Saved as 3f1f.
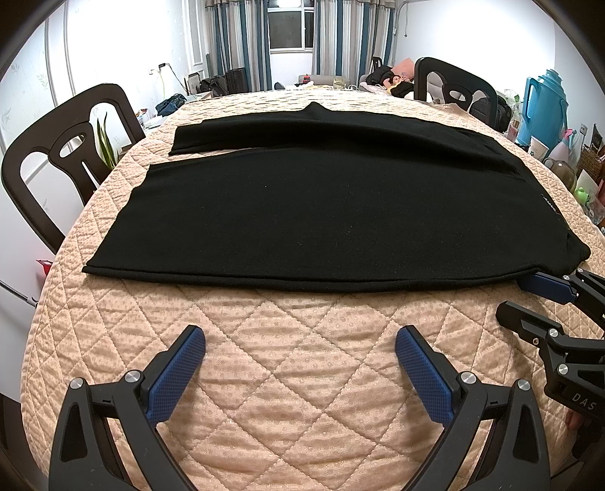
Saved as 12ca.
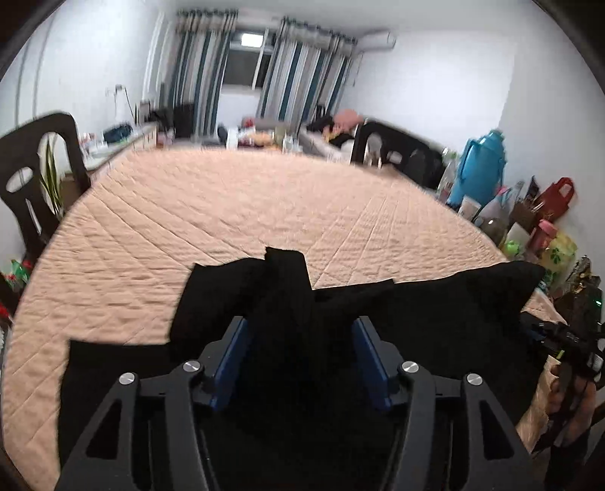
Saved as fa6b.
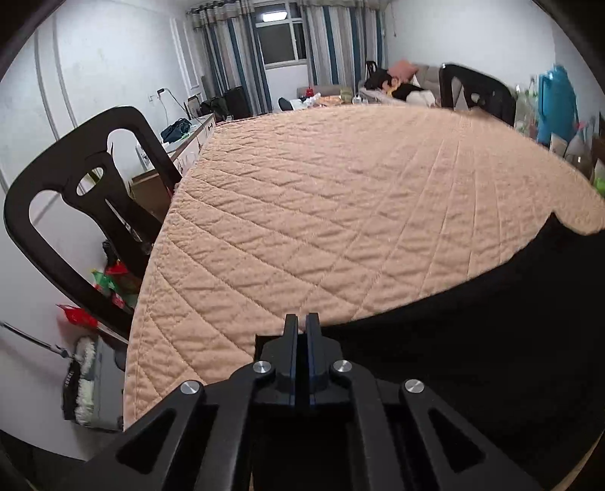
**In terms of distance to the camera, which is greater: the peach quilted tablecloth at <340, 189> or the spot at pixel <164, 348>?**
The peach quilted tablecloth at <340, 189>.

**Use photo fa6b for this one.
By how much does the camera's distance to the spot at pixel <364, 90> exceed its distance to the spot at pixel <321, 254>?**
Around 2340 mm.

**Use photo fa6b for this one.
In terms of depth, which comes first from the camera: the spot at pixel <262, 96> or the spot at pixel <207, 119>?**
The spot at pixel <207, 119>.

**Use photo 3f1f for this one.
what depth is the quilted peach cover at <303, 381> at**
Around 99 mm.

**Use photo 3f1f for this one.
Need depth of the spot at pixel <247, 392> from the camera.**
Around 95 mm.

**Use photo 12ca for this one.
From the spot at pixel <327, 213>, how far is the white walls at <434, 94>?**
Around 2780 mm.

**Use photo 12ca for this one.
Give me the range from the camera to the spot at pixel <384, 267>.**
Around 306 mm.

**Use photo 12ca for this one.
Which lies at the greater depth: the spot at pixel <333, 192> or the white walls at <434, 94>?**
The white walls at <434, 94>.

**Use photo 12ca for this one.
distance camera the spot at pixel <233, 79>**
Around 2942 mm.

